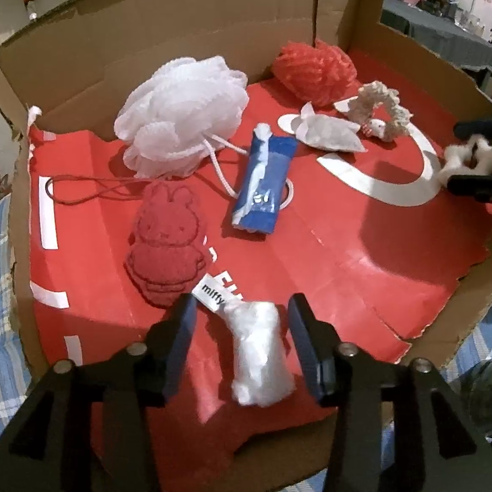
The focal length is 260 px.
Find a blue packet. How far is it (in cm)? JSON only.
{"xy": [265, 184], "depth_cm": 15.2}
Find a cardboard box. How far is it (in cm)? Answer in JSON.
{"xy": [165, 38], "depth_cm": 15.7}
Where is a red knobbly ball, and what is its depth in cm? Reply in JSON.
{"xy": [316, 67], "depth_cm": 18.2}
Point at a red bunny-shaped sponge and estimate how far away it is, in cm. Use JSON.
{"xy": [167, 246], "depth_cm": 12.4}
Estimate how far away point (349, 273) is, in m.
0.141
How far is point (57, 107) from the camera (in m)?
0.150
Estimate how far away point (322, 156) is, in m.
0.183
